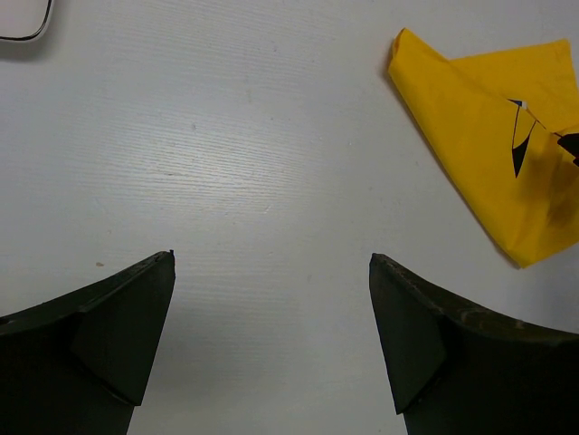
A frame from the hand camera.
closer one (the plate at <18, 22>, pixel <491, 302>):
plate at <18, 22>
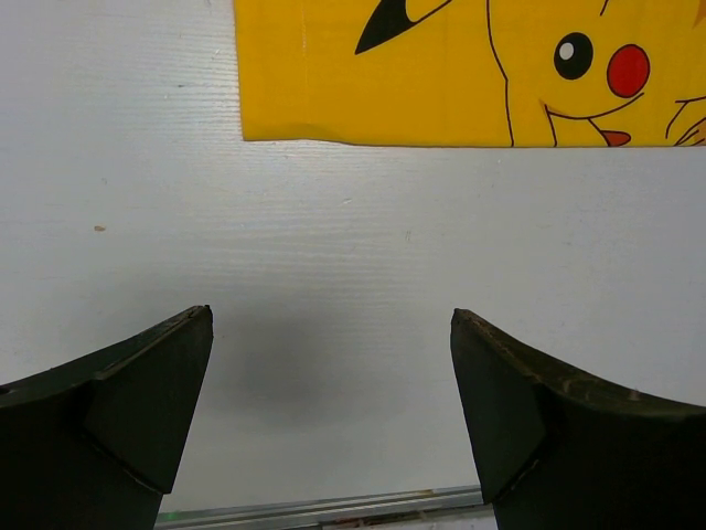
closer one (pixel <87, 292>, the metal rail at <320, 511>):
pixel <87, 292>
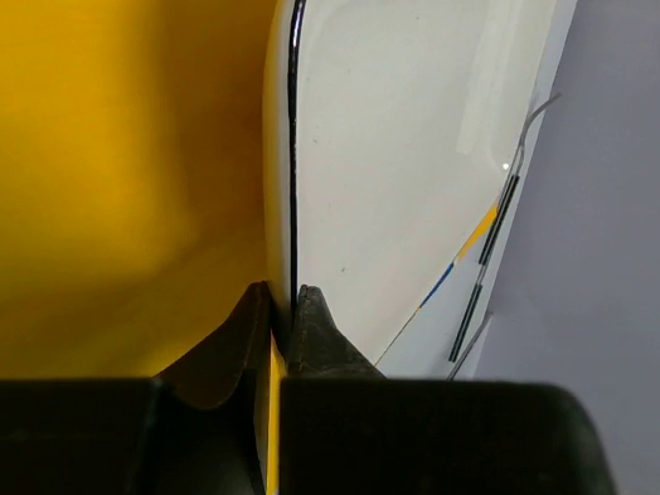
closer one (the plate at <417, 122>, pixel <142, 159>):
pixel <142, 159>
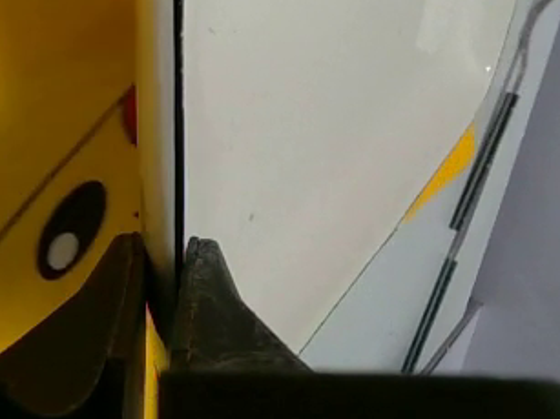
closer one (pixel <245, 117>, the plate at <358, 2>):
pixel <245, 117>
